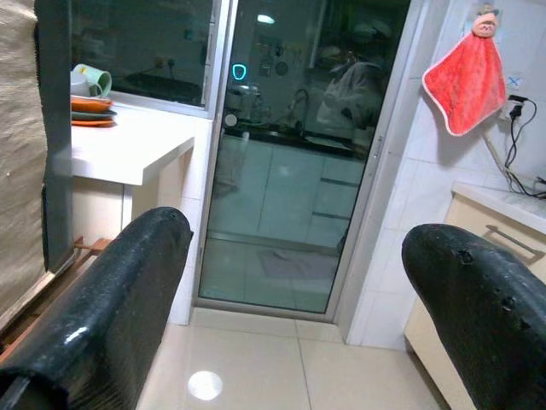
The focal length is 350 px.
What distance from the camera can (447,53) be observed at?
1.050 meters

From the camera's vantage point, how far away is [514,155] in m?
1.133

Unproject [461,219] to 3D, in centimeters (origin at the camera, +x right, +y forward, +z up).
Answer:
(62.7, 115.6, -6.0)

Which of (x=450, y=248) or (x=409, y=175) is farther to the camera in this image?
(x=409, y=175)

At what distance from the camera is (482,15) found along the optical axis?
3.338 feet

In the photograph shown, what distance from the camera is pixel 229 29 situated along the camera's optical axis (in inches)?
42.47

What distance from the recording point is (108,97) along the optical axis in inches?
42.64

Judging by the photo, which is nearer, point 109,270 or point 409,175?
point 109,270

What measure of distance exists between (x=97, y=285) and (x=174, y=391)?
1.138m

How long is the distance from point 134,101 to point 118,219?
598mm

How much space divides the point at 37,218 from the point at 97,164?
7.65 inches

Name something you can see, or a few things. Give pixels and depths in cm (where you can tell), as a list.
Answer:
- white counter [129, 150]
- red towel [466, 73]: 103.0 cm
- glass sliding door [281, 154]

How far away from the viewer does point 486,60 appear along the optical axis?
1022 mm

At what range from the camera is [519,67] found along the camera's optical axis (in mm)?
1056

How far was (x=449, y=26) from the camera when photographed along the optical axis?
40.90 inches

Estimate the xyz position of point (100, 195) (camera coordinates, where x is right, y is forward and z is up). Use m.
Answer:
(-0.326, 0.644, 0.011)

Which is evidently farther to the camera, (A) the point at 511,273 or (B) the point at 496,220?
(B) the point at 496,220

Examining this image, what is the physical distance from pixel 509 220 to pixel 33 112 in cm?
111.8
